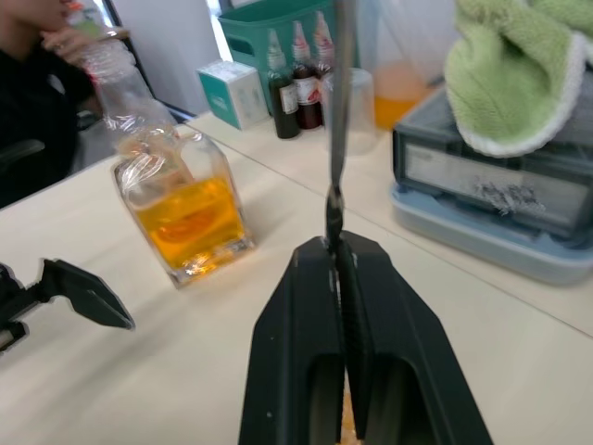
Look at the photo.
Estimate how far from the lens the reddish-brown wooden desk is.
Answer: I can't find the reddish-brown wooden desk in this picture.
